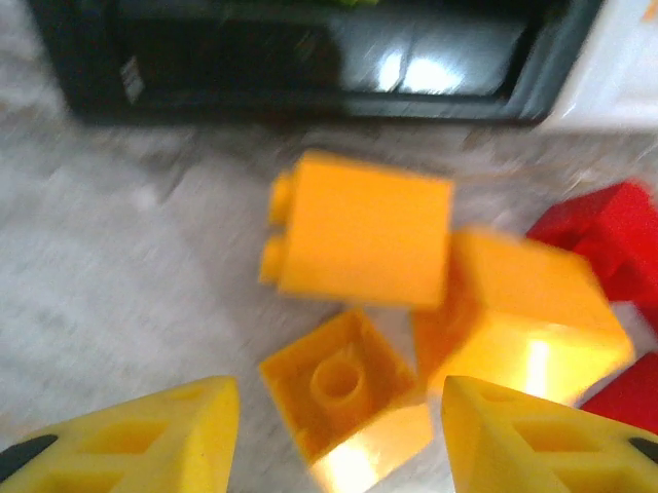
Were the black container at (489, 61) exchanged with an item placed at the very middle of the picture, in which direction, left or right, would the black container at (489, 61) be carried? Left.
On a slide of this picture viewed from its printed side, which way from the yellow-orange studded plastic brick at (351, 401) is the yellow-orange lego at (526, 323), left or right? Right.
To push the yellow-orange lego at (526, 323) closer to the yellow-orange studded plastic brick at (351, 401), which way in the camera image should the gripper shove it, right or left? Left.
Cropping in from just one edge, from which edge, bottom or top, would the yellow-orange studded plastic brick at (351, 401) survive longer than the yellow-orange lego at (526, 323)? Top.
